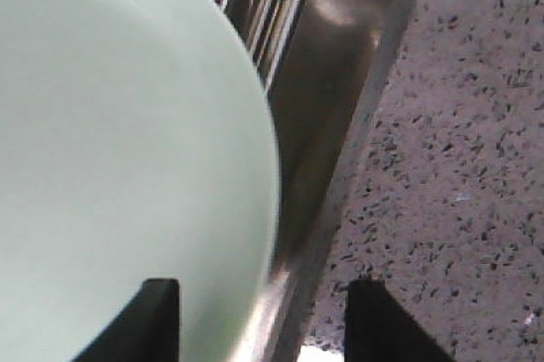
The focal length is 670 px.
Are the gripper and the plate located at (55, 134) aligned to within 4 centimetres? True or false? false
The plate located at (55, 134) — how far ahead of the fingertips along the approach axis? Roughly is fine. 3 inches
